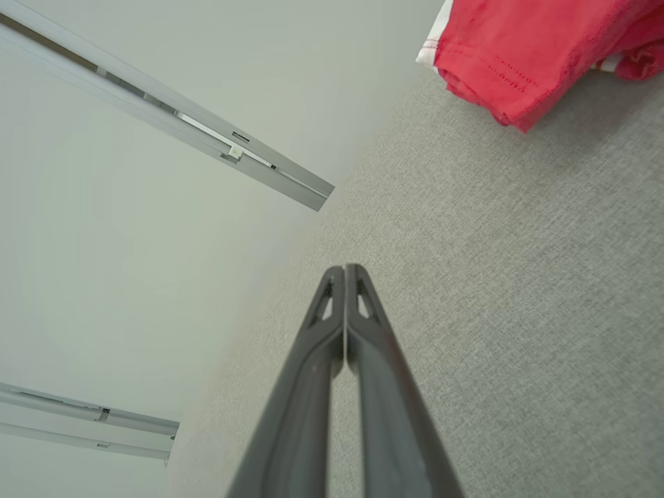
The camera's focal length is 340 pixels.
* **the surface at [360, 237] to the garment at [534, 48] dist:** 8 in
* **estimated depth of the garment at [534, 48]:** 6 in
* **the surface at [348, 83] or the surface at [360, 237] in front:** the surface at [360, 237]
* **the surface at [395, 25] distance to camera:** 24 in
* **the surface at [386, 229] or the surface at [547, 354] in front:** the surface at [547, 354]
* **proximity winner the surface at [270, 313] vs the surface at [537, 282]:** the surface at [537, 282]
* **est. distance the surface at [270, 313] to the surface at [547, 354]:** 13 in
